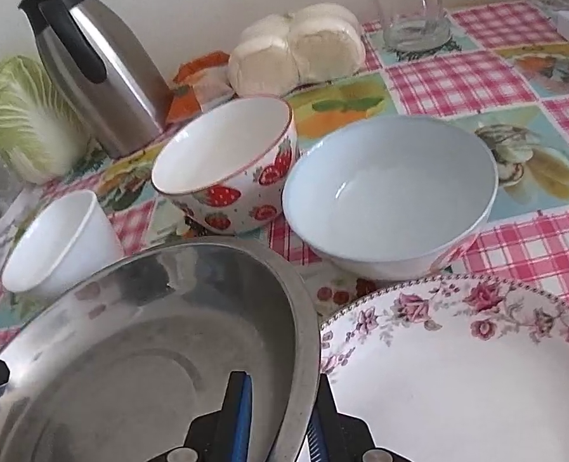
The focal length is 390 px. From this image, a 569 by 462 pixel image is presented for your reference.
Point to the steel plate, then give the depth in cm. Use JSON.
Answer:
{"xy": [137, 405], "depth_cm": 15.3}

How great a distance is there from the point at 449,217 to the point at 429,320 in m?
0.057

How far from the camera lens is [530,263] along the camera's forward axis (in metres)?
0.188

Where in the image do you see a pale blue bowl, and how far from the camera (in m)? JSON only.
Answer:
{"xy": [391, 196], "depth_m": 0.222}

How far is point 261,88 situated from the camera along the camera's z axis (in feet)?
1.332

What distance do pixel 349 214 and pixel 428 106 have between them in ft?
0.523

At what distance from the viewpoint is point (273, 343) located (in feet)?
0.480

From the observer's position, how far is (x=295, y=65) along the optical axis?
0.389 metres

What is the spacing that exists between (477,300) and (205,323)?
12.9 centimetres

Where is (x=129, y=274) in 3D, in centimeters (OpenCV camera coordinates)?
(-8.7, 2.3, 20.4)

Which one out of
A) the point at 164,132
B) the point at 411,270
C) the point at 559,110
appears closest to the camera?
the point at 411,270

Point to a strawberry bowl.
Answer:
(226, 161)

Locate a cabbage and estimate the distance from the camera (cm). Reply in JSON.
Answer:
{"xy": [30, 127], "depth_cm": 46.1}

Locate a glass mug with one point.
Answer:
(407, 3)

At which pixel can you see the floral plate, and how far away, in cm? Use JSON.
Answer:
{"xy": [486, 418], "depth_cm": 14.2}

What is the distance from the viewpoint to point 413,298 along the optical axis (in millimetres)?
176

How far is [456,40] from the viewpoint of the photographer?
0.394m

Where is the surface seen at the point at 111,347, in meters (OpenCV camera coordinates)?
(-0.093, 0.061, 0.187)

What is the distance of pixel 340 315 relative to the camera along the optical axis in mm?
178

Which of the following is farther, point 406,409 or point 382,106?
point 382,106

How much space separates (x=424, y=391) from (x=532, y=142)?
207 mm

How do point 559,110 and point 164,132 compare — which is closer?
point 559,110

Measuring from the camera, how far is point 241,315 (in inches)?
6.57
